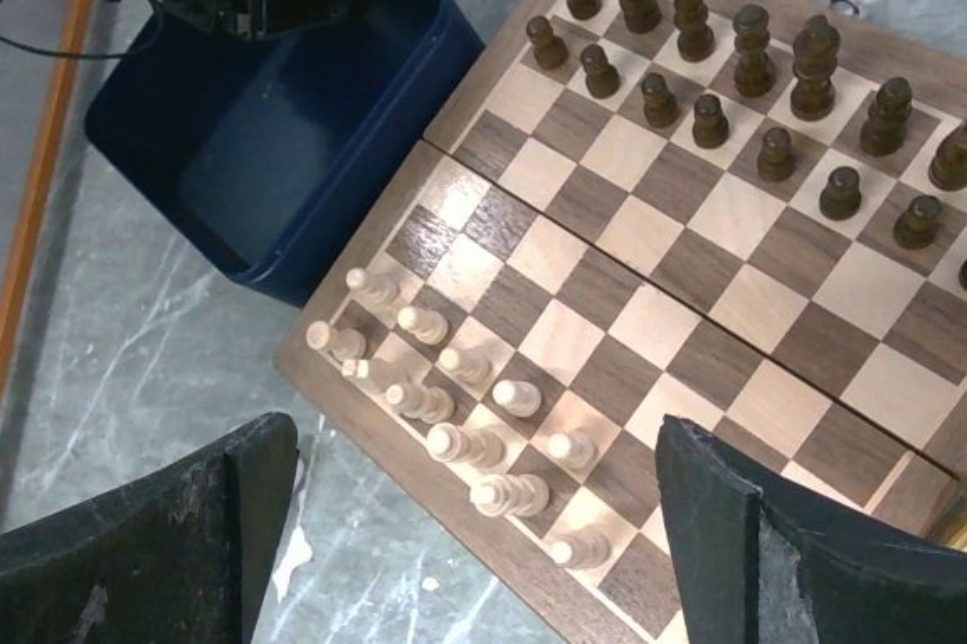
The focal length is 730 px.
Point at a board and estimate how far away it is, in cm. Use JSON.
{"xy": [932, 355], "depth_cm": 27.5}
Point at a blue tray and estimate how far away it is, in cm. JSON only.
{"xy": [259, 133], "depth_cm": 45.7}
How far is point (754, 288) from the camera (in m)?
0.30
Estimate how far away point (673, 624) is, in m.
0.29
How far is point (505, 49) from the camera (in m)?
0.37
